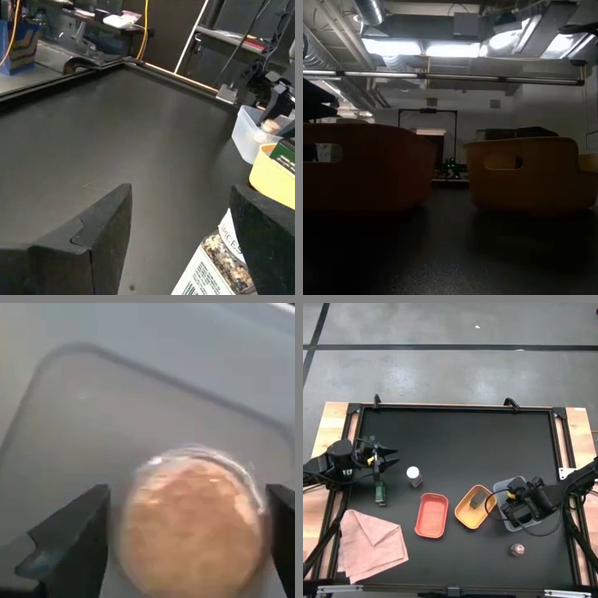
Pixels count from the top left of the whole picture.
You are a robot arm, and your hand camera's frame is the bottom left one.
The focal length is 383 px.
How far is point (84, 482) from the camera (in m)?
0.147
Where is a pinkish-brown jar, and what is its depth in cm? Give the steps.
Position in the image: (192, 528)
Edges: (127, 498), (264, 559)
Span in the image = √((264 − 127)² + (559 − 498)²) = 150 px
Actual span ≈ 3.3 cm
Distance = focal length × actual span / span in the image = 383 × 3.3 / 150 = 8.4 cm
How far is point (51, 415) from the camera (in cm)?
15.2
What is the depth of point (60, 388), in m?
0.154
